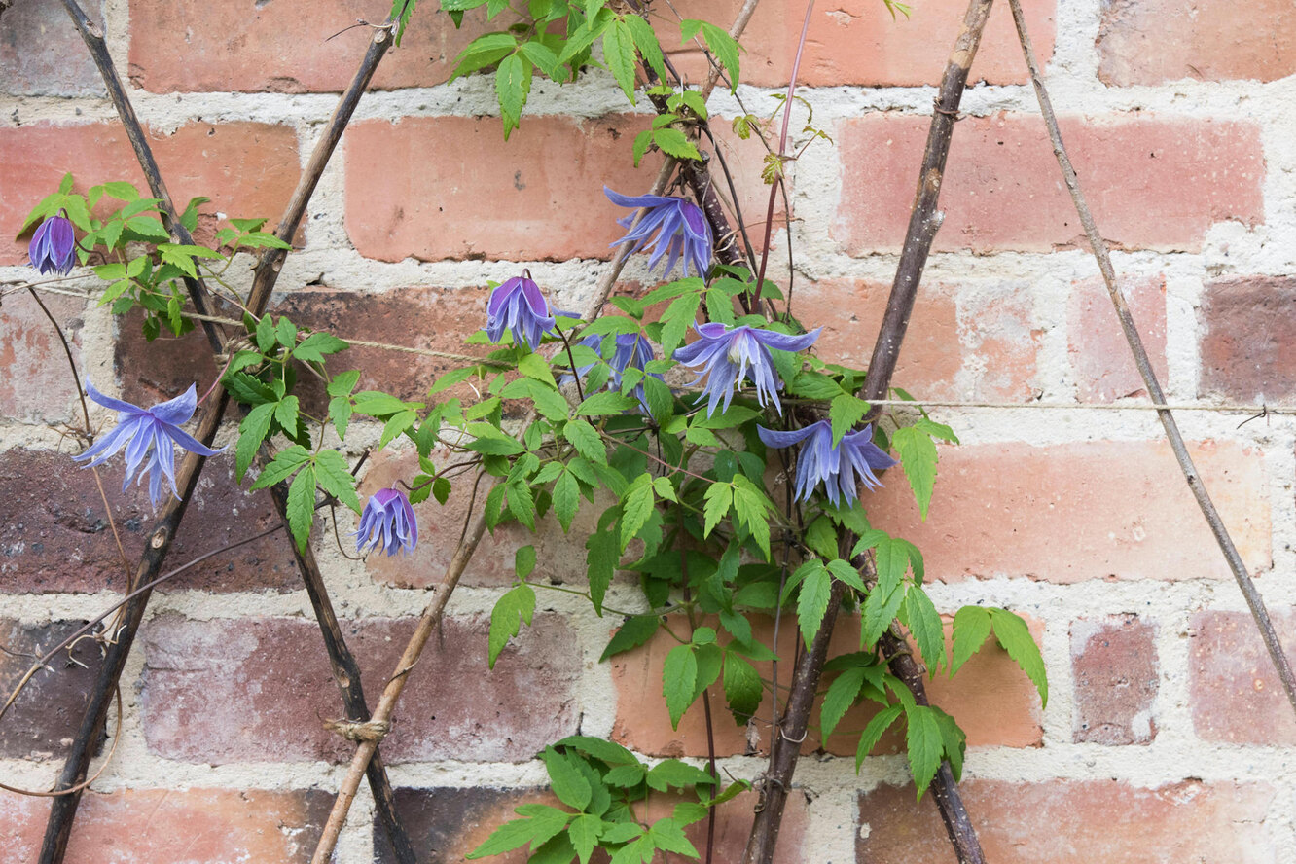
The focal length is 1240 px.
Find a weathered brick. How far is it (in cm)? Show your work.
Position in the image: (301, 691)
Endpoints: (145, 691), (573, 695)
Apparent size = sqrt((573 - 145)^2 + (695 - 691)^2) = 428 px
Physical size: about 22.7 cm
Depth = focal length * physical size / apparent size = 1240 * 22.7 / 428 = 65.8 cm
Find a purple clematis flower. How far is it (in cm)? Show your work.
Position in the image: (148, 439)
Endpoints: (73, 456), (223, 449)
Apparent size = sqrt((223 - 73)^2 + (456 - 449)^2) = 150 px
Physical size: about 6.8 cm
Depth = focal length * physical size / apparent size = 1240 * 6.8 / 150 = 56.2 cm
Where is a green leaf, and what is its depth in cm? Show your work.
Position in the image: (1020, 648)
Endpoints: (996, 609), (1047, 703)
Apparent size = sqrt((1047 - 996)^2 + (703 - 609)^2) = 107 px
Physical size: about 5.3 cm
Depth = focal length * physical size / apparent size = 1240 * 5.3 / 107 = 61.4 cm
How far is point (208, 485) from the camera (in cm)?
66.0
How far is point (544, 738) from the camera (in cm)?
65.4
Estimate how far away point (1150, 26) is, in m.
0.653
